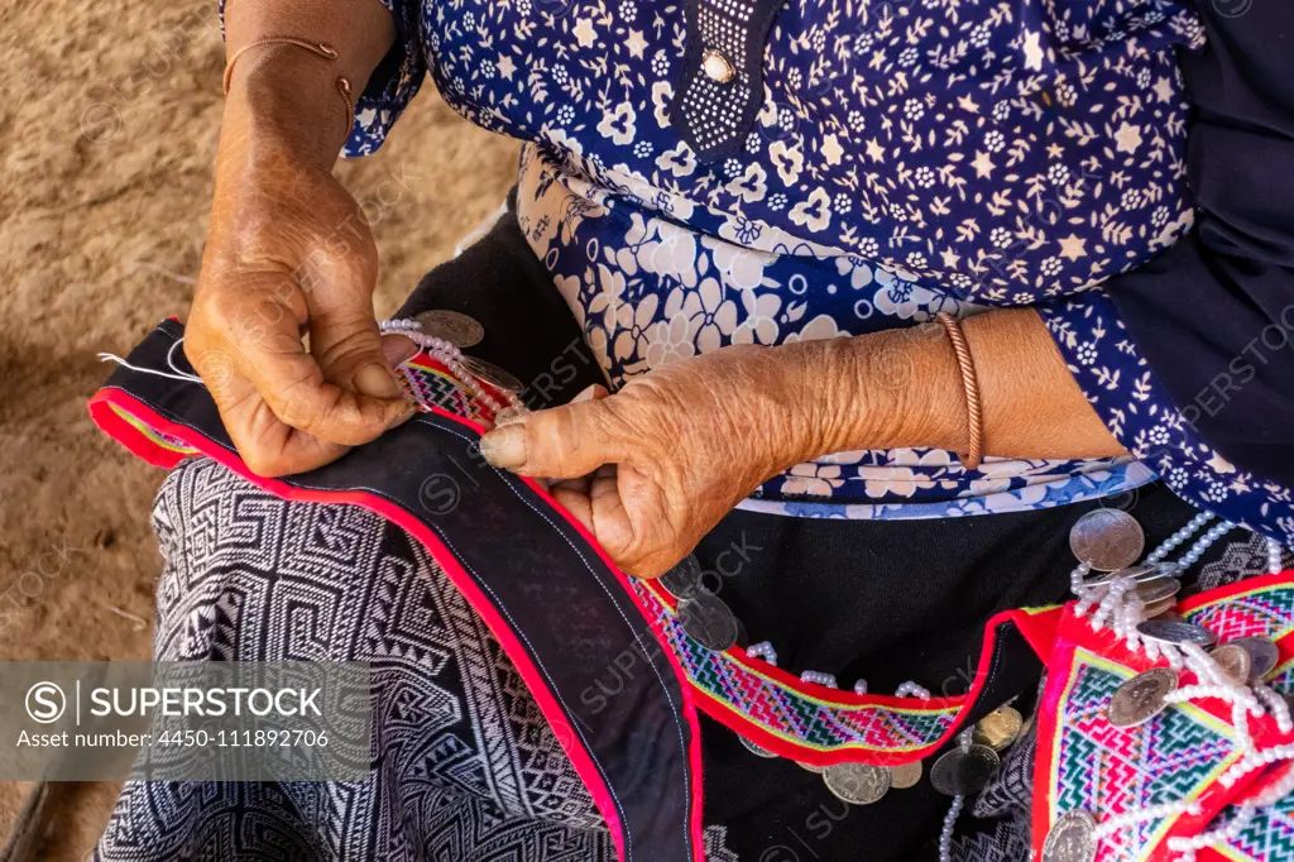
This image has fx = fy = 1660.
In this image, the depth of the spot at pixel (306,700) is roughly 62.7 centimeters.
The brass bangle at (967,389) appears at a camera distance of 59.8 centimeters.
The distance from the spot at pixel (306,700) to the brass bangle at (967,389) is 27.3 centimeters.
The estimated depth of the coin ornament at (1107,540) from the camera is 64.0 centimeters.
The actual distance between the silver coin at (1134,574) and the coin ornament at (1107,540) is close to 1.7 centimeters.
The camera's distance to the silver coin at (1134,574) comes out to 63.1 centimeters.
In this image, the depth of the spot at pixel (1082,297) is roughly 58.8 centimeters.
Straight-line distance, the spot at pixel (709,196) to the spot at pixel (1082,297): 14.6 centimeters.
